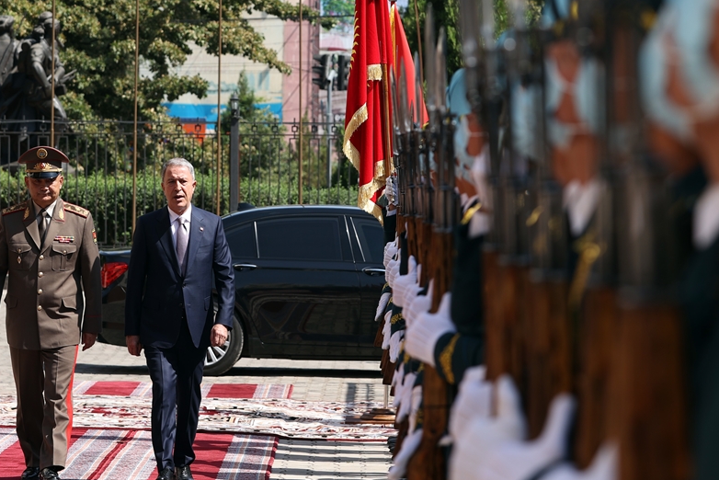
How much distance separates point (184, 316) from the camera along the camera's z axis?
11951mm

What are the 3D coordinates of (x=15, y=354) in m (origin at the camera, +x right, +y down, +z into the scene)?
(-1.85, 0.61, 12.13)

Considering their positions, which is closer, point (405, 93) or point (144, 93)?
point (405, 93)

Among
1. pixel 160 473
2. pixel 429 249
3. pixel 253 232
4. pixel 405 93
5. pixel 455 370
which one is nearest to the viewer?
pixel 455 370

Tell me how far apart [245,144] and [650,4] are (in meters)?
34.3

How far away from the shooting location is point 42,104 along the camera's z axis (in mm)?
38229

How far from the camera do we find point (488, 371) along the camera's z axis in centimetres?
370

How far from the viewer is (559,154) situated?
10.4 feet

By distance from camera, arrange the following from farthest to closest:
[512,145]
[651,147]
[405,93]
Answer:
[405,93]
[512,145]
[651,147]

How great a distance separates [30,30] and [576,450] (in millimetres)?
43711

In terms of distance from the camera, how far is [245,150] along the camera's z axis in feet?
130

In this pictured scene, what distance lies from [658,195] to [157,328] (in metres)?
9.51

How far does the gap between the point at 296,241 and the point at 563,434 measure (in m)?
16.7

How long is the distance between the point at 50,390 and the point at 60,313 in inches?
17.0

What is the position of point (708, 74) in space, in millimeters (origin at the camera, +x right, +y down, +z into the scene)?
(356, -168, 2301)

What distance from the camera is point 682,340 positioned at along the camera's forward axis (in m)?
2.45

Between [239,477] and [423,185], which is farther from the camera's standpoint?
[239,477]

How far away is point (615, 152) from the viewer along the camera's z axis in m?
2.63

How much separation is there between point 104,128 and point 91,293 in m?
23.1

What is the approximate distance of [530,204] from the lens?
346 centimetres

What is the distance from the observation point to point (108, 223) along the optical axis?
35.2 meters

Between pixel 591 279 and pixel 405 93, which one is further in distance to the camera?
pixel 405 93

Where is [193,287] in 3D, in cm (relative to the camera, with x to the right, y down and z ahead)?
(-89, 25, 1208)
